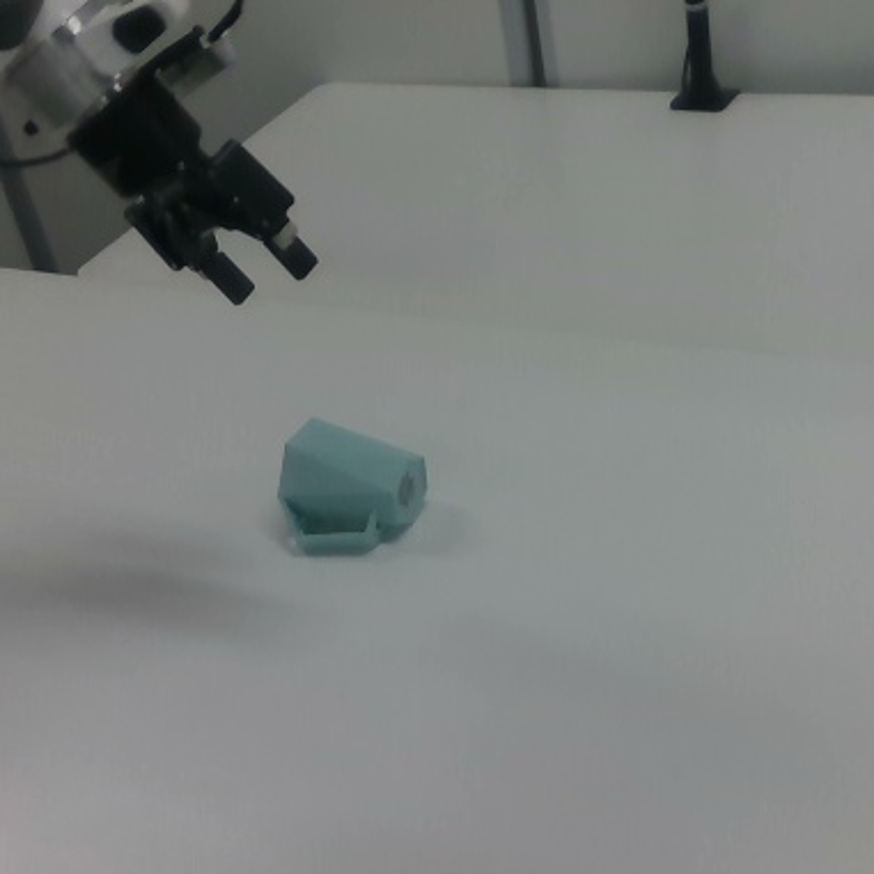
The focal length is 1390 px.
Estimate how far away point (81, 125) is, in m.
0.924
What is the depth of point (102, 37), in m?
0.893
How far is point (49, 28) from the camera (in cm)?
88.2
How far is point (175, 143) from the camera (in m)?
0.932
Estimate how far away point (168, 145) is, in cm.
93.0
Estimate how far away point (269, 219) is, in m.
0.929
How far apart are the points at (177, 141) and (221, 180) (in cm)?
4.3
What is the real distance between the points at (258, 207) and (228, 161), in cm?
3.5
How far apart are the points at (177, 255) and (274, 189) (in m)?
0.133
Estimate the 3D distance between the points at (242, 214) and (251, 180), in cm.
3.1
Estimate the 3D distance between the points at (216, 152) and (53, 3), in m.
0.135
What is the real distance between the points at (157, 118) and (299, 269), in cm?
13.7
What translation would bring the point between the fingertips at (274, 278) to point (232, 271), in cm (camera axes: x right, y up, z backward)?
-3.5, 0.8, -2.8
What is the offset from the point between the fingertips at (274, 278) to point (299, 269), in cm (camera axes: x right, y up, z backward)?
2.4, 0.2, 4.2
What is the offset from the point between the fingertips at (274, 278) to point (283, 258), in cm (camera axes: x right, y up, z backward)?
1.4, 1.0, 4.9
